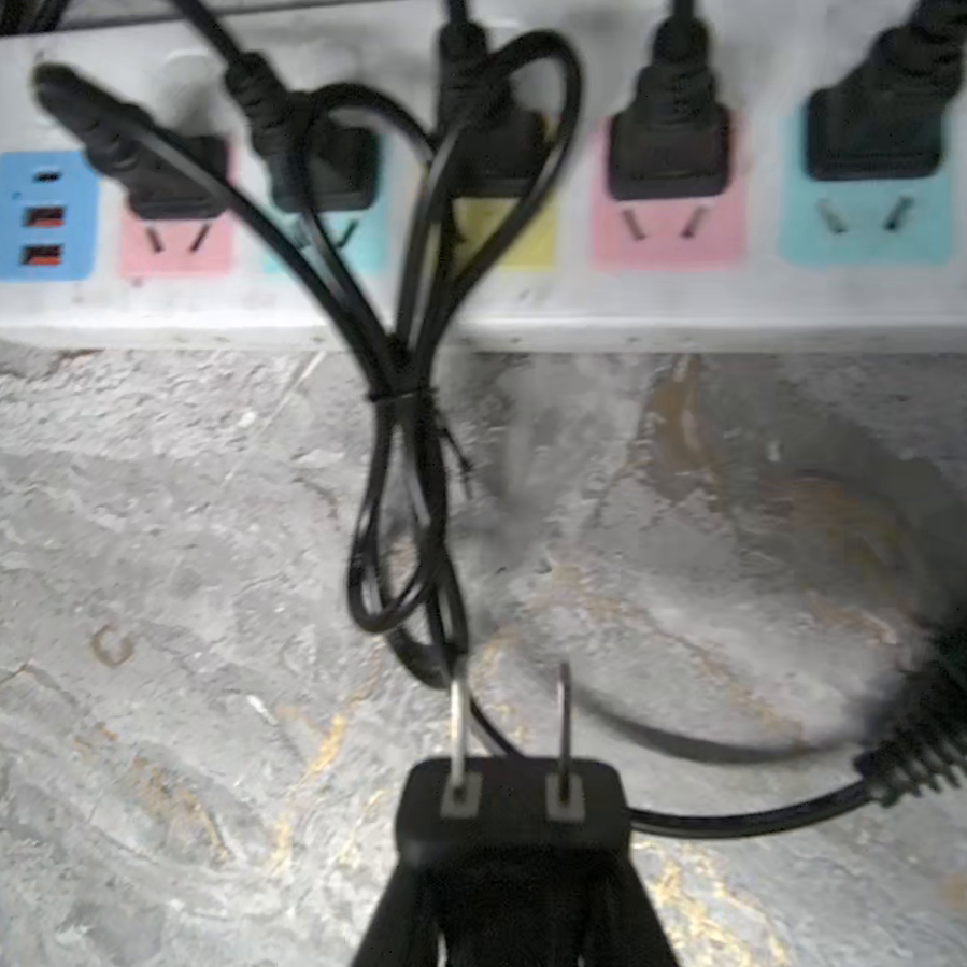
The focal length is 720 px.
- On a centred gripper, which side is a bumper pad against the black plug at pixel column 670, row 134 least needed, right or left?
- Left.
- If this image were split down the middle into two tiles, which tile would hold the black plug, left or right?
- Right.
